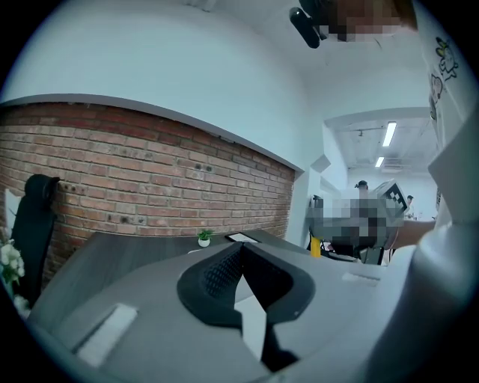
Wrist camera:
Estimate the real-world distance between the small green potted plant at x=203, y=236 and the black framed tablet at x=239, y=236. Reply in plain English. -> About 28.3 cm, straight-line.
